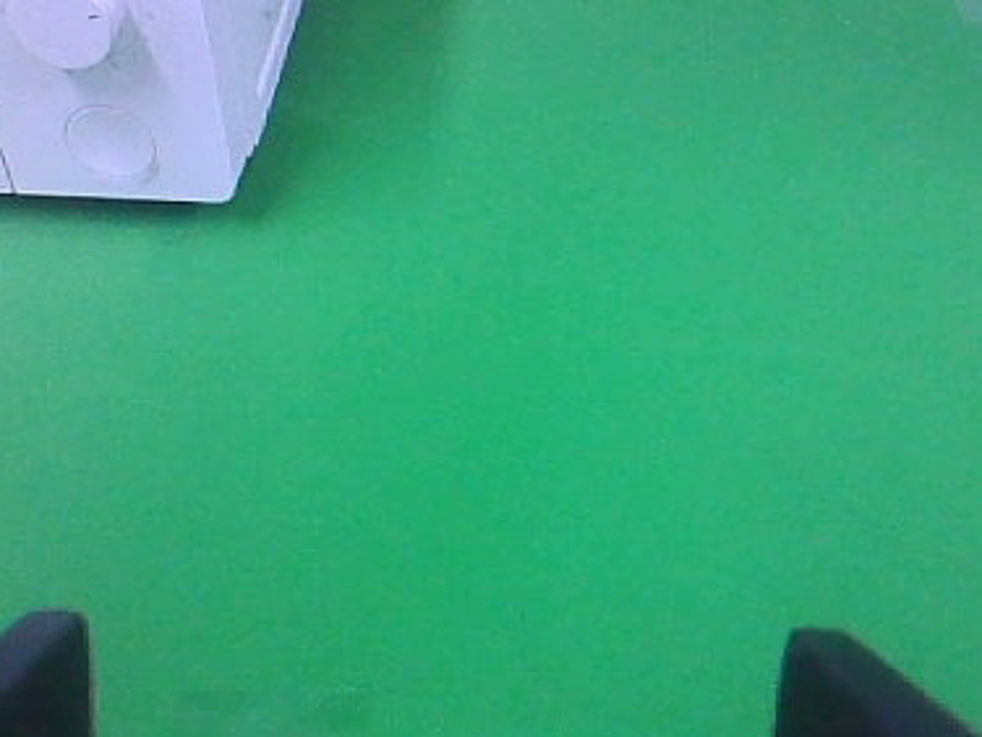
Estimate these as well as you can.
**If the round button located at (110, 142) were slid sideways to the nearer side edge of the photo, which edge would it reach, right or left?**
left

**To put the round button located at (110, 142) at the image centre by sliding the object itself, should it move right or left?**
right

